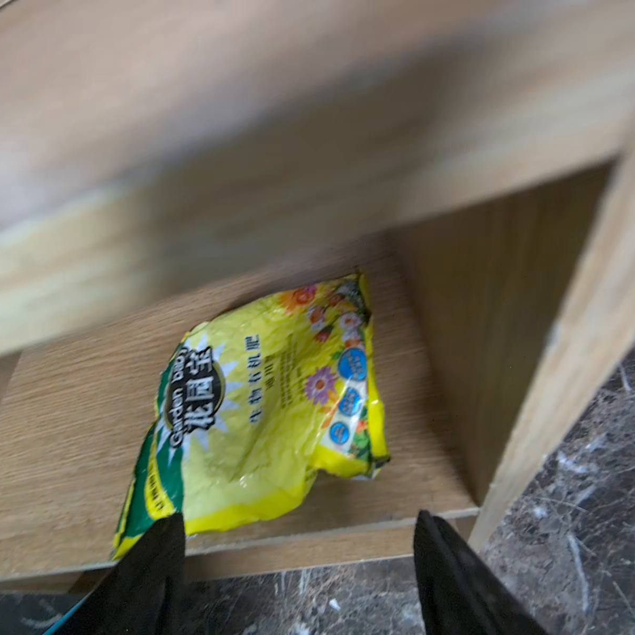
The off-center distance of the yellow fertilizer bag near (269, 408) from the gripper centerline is 1.2 cm left.
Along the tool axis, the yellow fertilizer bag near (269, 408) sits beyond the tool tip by 5.8 cm.
